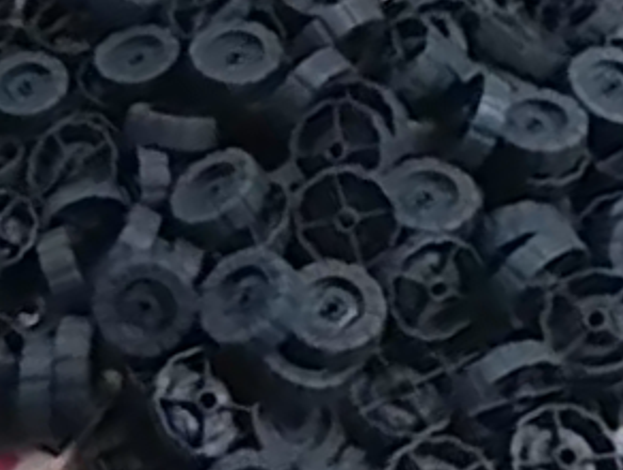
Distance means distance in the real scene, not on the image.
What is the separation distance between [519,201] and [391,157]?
56 mm

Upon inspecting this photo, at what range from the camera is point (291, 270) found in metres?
0.498

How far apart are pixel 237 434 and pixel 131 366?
4.8 centimetres

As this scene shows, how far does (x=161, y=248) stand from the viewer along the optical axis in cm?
51.8

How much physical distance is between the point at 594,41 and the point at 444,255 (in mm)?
132

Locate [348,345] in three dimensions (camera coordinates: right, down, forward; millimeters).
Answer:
(13, 40, 493)

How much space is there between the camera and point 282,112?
1.762 feet

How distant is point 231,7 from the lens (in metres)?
0.579

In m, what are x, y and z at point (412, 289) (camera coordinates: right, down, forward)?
(0.038, 0.020, 0.514)

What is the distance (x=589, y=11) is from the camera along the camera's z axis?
589mm

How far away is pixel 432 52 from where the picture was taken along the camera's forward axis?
21.84 inches

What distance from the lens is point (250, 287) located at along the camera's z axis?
1.646 feet

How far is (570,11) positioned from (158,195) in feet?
0.659

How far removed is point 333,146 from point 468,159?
5.4 centimetres

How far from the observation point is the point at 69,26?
2.015 ft

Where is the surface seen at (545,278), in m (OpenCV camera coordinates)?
(0.086, 0.016, 0.507)

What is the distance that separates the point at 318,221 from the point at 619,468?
0.464ft

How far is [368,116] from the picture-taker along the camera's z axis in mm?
522
